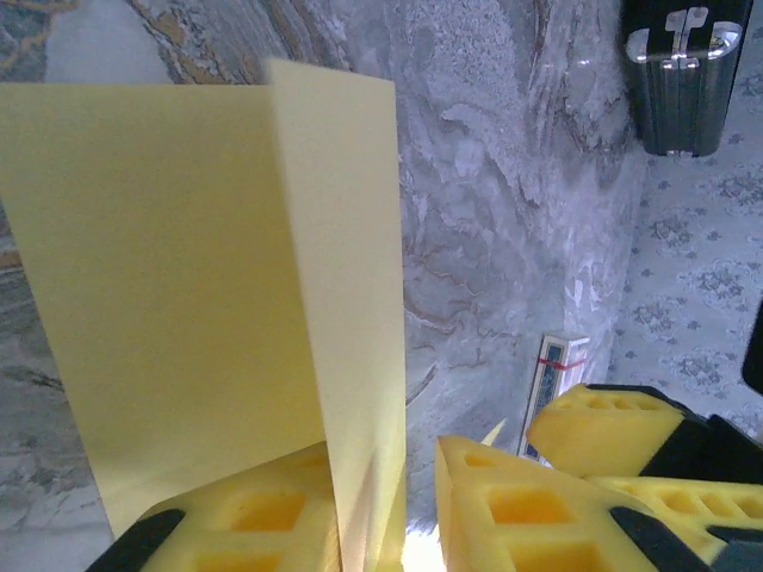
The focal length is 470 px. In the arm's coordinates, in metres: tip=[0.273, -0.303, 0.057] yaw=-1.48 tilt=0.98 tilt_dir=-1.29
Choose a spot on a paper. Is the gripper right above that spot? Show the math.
Paper: at (208, 231)
Where the gripper would land: (279, 411)
Error right in the picture ≈ -0.013 m
Error up in the picture ≈ 0.044 m
Picture right, in the arm's axes = (cos(yaw), sin(yaw)) = (cos(-1.48), sin(-1.48)) = (0.091, -0.996)
Picture up, in the arm's axes = (-sin(yaw), cos(yaw)) = (0.996, 0.091)
Move = error right · picture right + error up · picture up = -0.013 · (0.091, -0.996) + 0.044 · (0.996, 0.091) = (0.043, 0.017) m
Goal = tip + move = (0.273, -0.303) + (0.043, 0.017) = (0.316, -0.286) m
Length of the move = √(0.043² + 0.017²) = 0.046 m
Lined up (within 0.02 m)? 0.046 ≥ 0.02, so no
